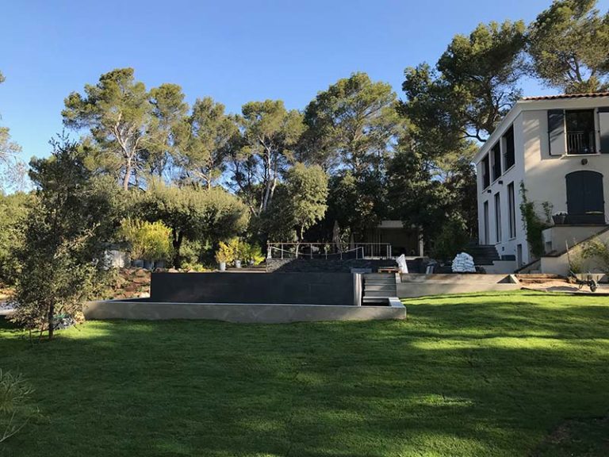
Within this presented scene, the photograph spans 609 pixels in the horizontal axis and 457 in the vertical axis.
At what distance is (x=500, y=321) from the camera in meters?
7.05

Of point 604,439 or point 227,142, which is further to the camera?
point 227,142

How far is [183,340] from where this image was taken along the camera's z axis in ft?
21.8

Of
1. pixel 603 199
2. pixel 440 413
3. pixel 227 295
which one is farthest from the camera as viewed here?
pixel 603 199

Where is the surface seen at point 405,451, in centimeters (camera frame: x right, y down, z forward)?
(70, 155, 315)

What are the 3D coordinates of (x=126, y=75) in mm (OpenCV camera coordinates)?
(-13130, -11258, 33500)

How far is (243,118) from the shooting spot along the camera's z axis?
40.2 metres

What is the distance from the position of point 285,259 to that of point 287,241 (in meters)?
6.35

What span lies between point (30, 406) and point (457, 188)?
32135 millimetres

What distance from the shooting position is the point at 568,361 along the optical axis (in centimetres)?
505

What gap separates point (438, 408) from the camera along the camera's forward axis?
392 centimetres

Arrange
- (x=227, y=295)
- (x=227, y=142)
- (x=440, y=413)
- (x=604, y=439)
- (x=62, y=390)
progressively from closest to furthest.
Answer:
(x=604, y=439) → (x=440, y=413) → (x=62, y=390) → (x=227, y=295) → (x=227, y=142)

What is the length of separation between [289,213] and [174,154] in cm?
1307

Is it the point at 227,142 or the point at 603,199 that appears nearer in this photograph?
the point at 603,199

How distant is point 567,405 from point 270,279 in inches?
250

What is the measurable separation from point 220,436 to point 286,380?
142 centimetres

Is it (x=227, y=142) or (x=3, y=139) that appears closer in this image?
(x=3, y=139)

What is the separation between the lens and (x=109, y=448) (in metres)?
3.28

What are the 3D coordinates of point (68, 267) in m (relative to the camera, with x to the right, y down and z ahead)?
(-3.70, 0.62, 7.12)

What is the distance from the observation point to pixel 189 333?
7121mm

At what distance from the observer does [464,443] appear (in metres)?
3.27

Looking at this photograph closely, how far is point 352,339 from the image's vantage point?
639 centimetres

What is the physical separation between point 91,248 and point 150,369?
2968 millimetres
